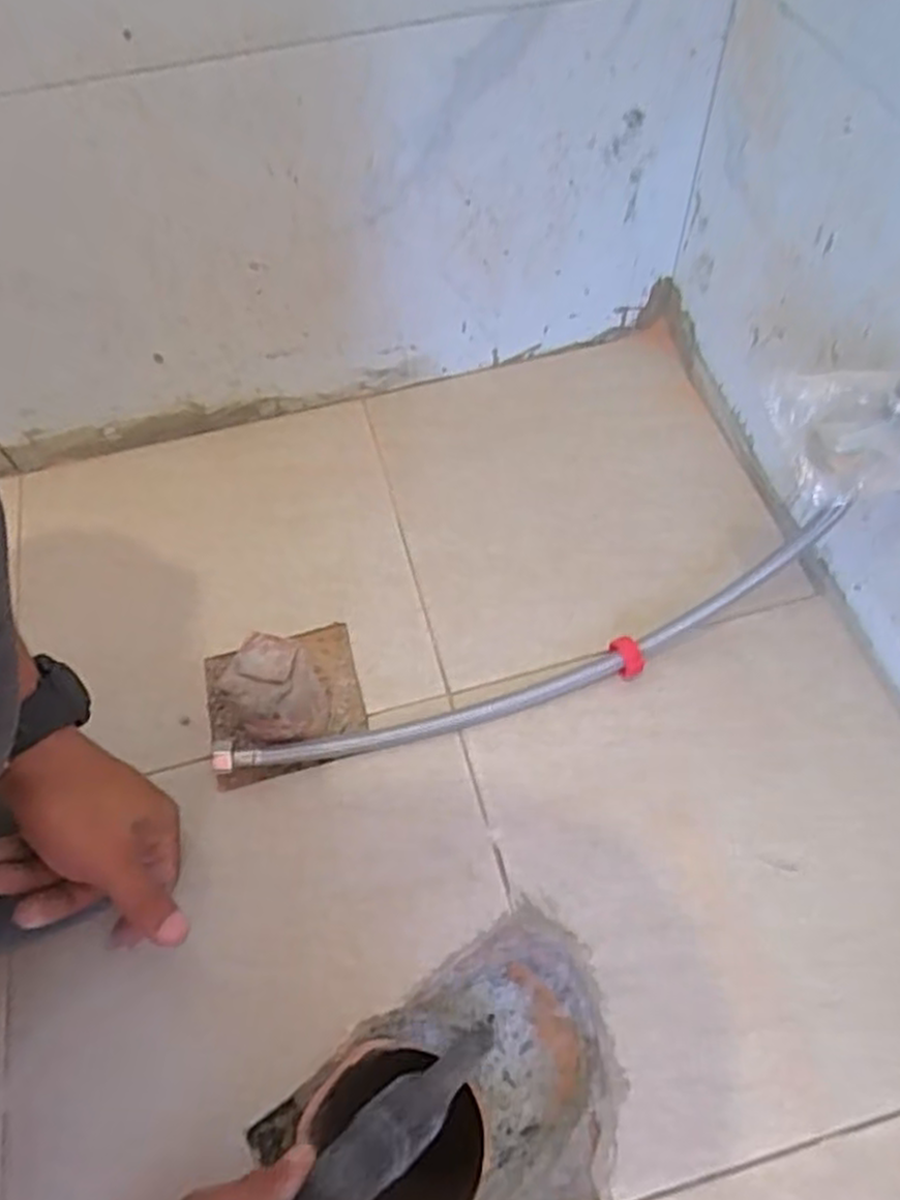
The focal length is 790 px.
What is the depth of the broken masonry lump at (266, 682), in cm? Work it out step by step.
Edge pixels: (217, 688), (325, 688)
Actual span ≈ 7.3 cm
Apparent span = 325 - 217 = 108 px
Distance = focal length * actual span / apparent span = 790 * 7.3 / 108 = 53.4 cm
